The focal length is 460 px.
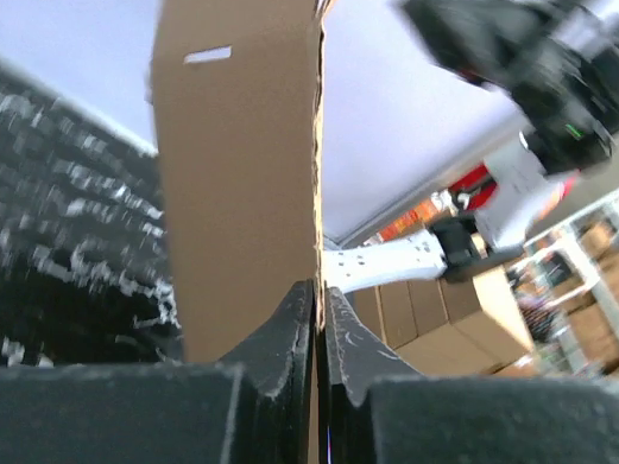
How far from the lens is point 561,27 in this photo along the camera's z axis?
0.354 meters

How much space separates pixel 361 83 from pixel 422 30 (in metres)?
0.333

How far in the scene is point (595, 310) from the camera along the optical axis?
3.209m

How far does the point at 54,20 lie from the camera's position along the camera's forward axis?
673 millimetres

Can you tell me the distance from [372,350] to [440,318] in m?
0.730

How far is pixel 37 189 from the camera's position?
577mm

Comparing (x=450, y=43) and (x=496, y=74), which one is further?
(x=450, y=43)

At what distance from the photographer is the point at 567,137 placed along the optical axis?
17.59 inches

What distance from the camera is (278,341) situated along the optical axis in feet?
0.285

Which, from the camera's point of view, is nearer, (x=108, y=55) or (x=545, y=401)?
(x=545, y=401)

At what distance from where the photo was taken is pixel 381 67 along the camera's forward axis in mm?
743

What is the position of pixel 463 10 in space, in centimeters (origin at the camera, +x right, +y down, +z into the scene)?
(11.8, -16.9, 34.7)

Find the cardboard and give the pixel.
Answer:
[242,146]

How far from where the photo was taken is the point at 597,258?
329.2 centimetres

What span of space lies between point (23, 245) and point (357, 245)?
64.8 cm

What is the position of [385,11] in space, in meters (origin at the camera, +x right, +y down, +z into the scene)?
(0.113, -0.327, 0.680)

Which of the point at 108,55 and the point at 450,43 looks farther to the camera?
the point at 108,55

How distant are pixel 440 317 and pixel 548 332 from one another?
3.046 meters
